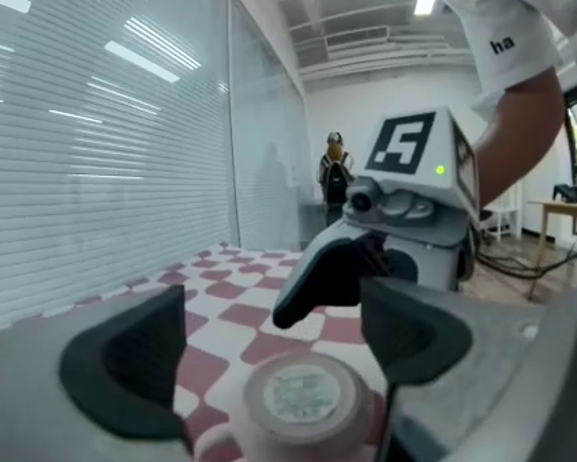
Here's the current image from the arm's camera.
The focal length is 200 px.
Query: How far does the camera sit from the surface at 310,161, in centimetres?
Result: About 313.5 centimetres.
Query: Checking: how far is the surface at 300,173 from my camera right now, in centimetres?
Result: About 242.0 centimetres.
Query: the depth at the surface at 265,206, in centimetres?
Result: About 138.7 centimetres.
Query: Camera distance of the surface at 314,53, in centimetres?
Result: About 266.8 centimetres.
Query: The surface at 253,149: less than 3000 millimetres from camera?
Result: Yes.
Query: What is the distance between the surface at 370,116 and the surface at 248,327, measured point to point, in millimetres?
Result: About 3578 millimetres.
